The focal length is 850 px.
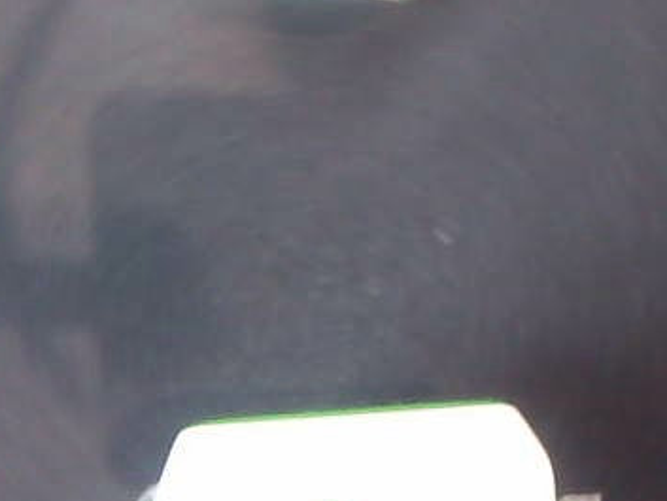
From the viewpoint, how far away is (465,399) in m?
0.137

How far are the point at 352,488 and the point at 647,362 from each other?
0.188ft

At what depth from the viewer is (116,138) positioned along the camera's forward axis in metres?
0.135

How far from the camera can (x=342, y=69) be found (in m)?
0.127

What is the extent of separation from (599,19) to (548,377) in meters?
0.056

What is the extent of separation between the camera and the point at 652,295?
12.8cm

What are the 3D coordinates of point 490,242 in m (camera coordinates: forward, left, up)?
(0.130, -0.024, 0.001)

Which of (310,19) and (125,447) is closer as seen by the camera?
(310,19)

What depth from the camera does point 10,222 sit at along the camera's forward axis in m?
0.141

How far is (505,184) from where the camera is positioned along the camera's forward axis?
0.418 ft

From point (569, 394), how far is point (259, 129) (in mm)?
64

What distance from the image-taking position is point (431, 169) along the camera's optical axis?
12.9 centimetres

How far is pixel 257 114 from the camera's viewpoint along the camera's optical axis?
0.130m

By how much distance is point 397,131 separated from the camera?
12.8 centimetres

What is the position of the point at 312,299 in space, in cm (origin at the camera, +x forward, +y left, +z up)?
(13.7, 0.3, -0.8)

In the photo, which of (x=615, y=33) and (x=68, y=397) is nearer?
(x=615, y=33)

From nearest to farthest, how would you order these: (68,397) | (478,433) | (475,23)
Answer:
(478,433) → (475,23) → (68,397)

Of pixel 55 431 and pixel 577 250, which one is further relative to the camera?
pixel 55 431

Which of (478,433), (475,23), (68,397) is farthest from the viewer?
(68,397)

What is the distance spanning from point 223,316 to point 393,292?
0.089ft

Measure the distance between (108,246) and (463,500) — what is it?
71 mm

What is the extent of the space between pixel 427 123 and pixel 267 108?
24mm

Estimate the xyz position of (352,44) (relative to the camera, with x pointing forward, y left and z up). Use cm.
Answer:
(12.6, -0.3, 3.0)
